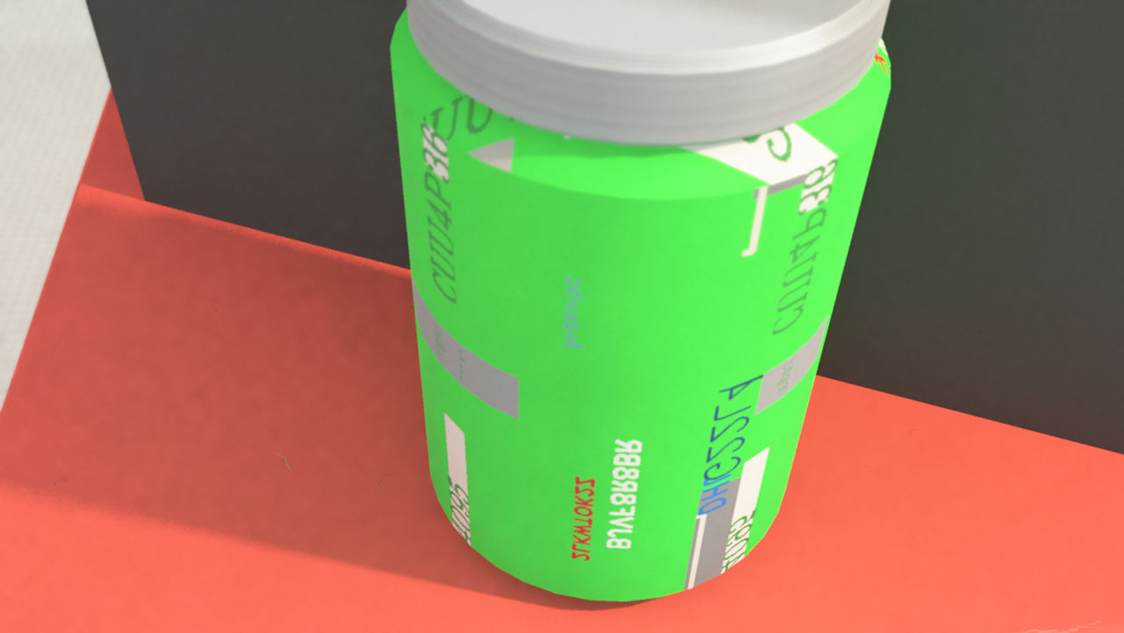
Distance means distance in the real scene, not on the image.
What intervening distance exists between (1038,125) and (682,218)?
0.099 meters

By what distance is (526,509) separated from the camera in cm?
21.6

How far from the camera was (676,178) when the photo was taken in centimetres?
15.9

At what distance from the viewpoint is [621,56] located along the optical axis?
14.8 centimetres

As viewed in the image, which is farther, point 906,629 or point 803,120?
point 906,629

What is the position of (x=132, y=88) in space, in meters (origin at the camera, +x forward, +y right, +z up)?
(0.299, -0.112, 0.060)

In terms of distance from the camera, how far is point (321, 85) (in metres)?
0.276

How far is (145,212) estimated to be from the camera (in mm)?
324

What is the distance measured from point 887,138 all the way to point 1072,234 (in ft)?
0.141

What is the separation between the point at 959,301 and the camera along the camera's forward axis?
255 millimetres

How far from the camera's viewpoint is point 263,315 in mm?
296

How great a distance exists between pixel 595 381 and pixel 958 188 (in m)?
0.099

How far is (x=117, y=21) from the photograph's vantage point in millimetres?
284

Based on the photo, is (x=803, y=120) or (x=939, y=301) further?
(x=939, y=301)

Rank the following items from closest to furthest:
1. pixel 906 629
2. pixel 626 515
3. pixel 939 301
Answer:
pixel 626 515 < pixel 906 629 < pixel 939 301

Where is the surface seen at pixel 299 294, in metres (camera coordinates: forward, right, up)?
(0.302, -0.069, 0.006)

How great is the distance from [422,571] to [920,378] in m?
0.126

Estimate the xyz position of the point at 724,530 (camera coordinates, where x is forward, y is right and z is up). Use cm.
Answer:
(22.4, 3.2, -4.2)

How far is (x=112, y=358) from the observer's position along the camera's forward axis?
11.17 inches

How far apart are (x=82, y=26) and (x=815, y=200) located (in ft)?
6.779

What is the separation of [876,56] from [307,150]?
0.160 m

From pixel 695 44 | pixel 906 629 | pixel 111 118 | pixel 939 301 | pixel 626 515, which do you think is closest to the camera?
pixel 695 44

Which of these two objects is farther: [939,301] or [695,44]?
[939,301]
